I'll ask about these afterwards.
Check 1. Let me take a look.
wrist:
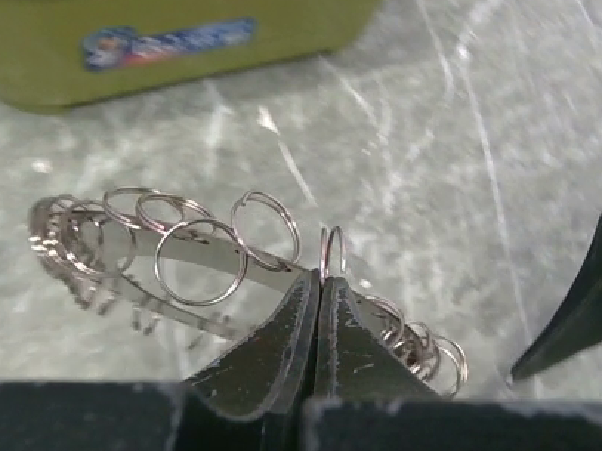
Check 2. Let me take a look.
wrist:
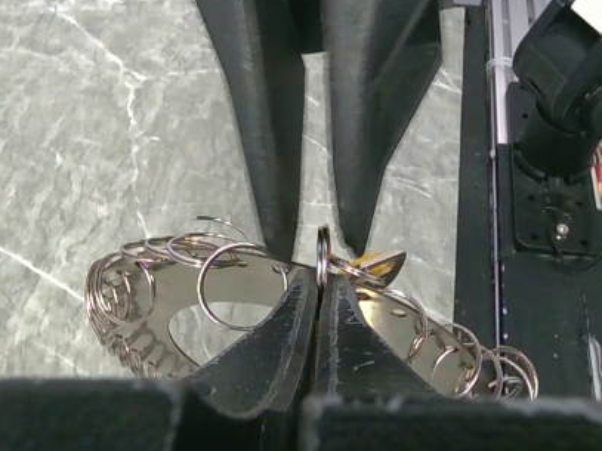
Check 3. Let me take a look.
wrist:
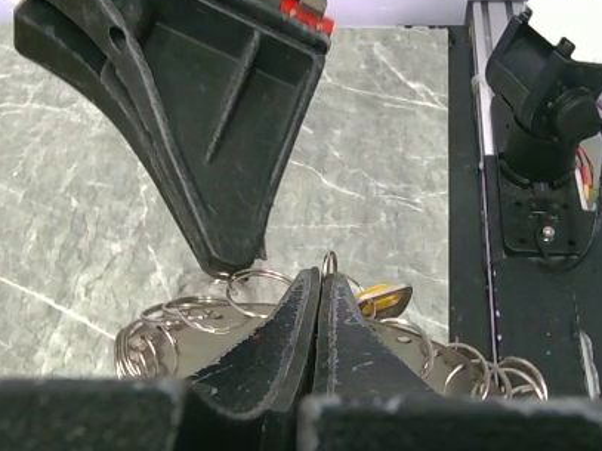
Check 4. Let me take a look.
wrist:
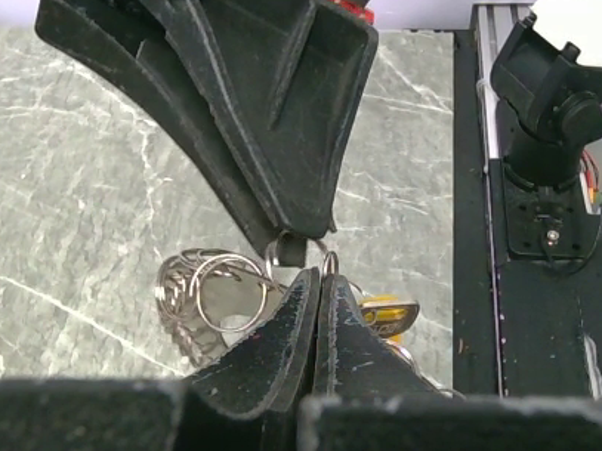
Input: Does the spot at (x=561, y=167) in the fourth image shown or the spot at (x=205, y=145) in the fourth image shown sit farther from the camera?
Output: The spot at (x=561, y=167) in the fourth image shown.
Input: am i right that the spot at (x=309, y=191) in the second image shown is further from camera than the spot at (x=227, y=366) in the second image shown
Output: Yes.
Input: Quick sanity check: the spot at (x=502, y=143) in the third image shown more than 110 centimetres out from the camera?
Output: No.
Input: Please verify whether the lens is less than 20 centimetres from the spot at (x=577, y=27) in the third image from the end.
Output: No.
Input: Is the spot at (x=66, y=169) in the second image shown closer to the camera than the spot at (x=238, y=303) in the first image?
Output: No.
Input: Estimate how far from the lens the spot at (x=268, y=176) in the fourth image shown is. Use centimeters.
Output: 15.8 centimetres.
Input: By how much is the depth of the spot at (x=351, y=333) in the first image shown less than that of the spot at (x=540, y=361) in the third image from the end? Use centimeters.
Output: 29.7 centimetres.
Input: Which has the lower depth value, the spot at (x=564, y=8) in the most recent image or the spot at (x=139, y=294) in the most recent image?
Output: The spot at (x=564, y=8) in the most recent image.
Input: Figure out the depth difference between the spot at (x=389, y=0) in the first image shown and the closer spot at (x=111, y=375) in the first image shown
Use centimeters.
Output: 19.4 centimetres.
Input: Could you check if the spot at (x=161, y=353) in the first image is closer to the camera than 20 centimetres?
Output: No.
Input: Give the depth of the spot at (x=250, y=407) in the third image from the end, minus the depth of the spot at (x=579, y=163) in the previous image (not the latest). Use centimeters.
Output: -44.5 centimetres.
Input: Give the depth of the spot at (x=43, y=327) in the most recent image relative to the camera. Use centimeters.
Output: 49.3 centimetres.
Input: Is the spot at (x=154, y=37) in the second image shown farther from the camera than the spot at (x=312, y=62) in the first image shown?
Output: Yes.
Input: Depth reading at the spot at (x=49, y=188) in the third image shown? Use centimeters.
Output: 58.7 centimetres.
